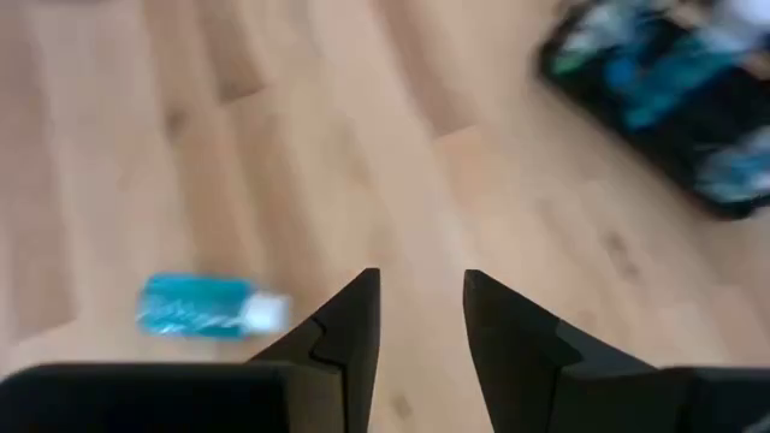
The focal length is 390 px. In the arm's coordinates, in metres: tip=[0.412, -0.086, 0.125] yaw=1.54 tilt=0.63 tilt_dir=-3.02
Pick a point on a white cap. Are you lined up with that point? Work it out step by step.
White cap: pixel (266, 312)
Spot straight below the gripper: (426, 305)
Gap right in the picture ≈ -0.093 m
Gap up in the picture ≈ -0.006 m
Picture right, in the arm's axes = (cos(yaw), sin(yaw)) = (cos(1.54), sin(1.54)) = (0.031, 1.000)
Picture up, in the arm's axes = (-sin(yaw), cos(yaw)) = (-1.000, 0.031)
Move = gap right × picture right + gap up × picture up = -0.093 × (0.031, 1.000) + (-0.006) × (-1.000, 0.031) = (0.003, -0.093) m
Goal = tip + move = (0.412, -0.086) + (0.003, -0.093) = (0.415, -0.179) m
Distance to move = √(0.003² + (-0.093)²) = 0.093 m
Lined up (within 0.02 m)? 0.093 ≥ 0.02, so no
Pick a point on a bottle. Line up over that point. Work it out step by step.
Bottle: pixel (194, 306)
Spot straight below the gripper: (426, 305)
Gap right in the picture ≈ -0.138 m
Gap up in the picture ≈ -0.002 m
Picture right, in the arm's axes = (cos(yaw), sin(yaw)) = (cos(1.54), sin(1.54)) = (0.031, 1.000)
Picture up, in the arm's axes = (-sin(yaw), cos(yaw)) = (-1.000, 0.031)
Move = gap right × picture right + gap up × picture up = -0.138 × (0.031, 1.000) + (-0.002) × (-1.000, 0.031) = (-0.002, -0.138) m
Goal = tip + move = (0.412, -0.086) + (-0.002, -0.138) = (0.410, -0.224) m
Distance to move = √((-0.002)² + (-0.138)²) = 0.138 m
Lined up before moving (within 0.02 m)? 0.138 ≥ 0.02, so no
